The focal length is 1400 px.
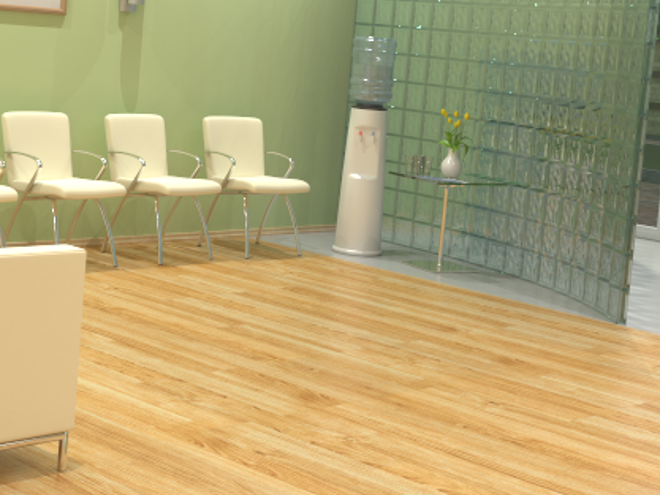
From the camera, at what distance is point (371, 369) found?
6454mm

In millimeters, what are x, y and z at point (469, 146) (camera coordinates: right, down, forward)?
(971, -708, 9770)

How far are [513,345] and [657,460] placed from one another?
189 centimetres

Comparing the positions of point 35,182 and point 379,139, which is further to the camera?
point 379,139

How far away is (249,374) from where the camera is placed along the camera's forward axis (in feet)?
20.2

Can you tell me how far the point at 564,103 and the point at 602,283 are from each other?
1260 millimetres

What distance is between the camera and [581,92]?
342 inches

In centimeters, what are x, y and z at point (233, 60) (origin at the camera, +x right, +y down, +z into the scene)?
(-68, -131, 980)

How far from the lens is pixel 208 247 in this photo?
29.5 ft

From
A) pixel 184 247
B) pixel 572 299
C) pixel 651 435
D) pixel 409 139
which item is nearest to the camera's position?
pixel 651 435

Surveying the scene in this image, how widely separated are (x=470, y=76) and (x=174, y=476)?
5.59 m

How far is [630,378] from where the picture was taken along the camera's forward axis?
264 inches

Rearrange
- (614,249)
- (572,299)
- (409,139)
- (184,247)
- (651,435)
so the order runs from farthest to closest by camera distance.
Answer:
(409,139), (184,247), (572,299), (614,249), (651,435)

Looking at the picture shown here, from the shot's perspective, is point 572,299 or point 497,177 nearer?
point 572,299

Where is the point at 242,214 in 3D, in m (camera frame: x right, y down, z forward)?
(-0.63, -0.24, 10.11)

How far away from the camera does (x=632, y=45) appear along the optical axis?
26.3 feet

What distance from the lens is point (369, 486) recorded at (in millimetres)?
4795

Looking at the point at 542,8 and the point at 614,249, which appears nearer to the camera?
the point at 614,249

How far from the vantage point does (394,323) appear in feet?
24.7

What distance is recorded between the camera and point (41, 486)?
4.51 m

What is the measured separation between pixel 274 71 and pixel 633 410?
15.6ft

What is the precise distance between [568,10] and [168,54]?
2663 mm

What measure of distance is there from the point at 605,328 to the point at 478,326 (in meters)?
0.78
